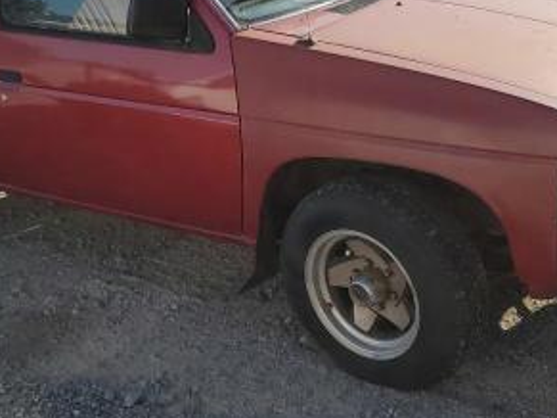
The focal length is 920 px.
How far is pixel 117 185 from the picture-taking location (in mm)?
3789

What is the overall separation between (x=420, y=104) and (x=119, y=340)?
169cm

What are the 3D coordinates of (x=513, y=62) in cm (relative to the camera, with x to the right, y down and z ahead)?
(78, -48, 303)

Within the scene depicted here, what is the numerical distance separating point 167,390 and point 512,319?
139 cm

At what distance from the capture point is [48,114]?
3.82m

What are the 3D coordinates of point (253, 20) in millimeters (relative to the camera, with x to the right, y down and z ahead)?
(-91, -690, 3324)

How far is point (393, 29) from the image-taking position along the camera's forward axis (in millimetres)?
3276

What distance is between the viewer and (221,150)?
340 centimetres

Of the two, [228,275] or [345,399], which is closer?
[345,399]

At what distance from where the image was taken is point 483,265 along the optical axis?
10.4 ft

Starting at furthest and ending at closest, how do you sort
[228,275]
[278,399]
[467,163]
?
[228,275], [278,399], [467,163]

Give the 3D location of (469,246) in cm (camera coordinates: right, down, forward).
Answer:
(63, 12, 310)

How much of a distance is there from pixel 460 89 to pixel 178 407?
1.54m

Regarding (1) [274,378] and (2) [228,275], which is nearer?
(1) [274,378]

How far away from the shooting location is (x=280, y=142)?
3241 mm

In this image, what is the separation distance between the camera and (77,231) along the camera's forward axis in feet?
16.0

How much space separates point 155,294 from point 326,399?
1.11m

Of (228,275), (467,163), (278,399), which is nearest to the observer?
(467,163)

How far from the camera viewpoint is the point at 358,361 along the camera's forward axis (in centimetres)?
343

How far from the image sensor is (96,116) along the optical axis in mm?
3670

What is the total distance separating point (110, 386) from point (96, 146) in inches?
37.2

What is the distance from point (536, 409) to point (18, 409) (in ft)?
6.11
